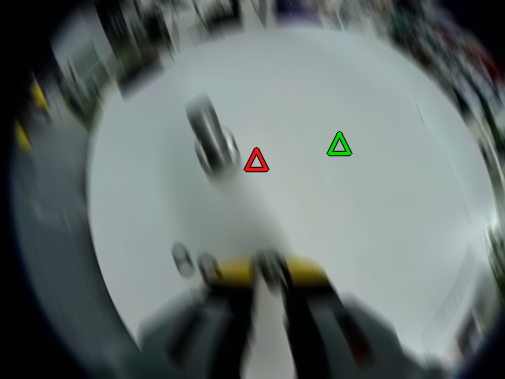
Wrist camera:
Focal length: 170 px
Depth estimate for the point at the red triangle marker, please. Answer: Around 15.6 centimeters
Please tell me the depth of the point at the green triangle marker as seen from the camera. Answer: Around 16.3 centimeters
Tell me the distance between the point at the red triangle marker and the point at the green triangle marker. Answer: Around 9.2 centimeters
